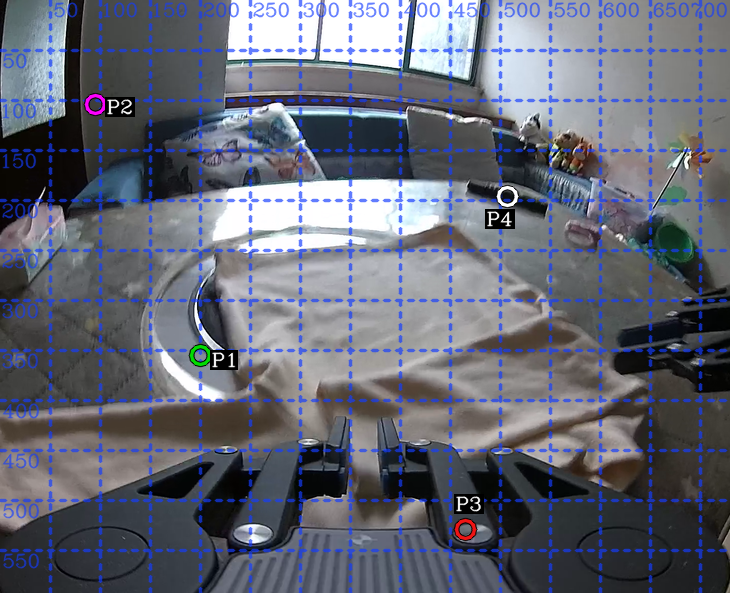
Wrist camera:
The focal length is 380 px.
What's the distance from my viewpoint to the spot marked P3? Approximately 0.058 m.
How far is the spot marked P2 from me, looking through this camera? Approximately 1.376 m.
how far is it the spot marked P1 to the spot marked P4 Approximately 0.639 m.
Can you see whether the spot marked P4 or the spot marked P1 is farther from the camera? The spot marked P4.
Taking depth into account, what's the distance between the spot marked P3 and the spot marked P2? Approximately 2.186 m.
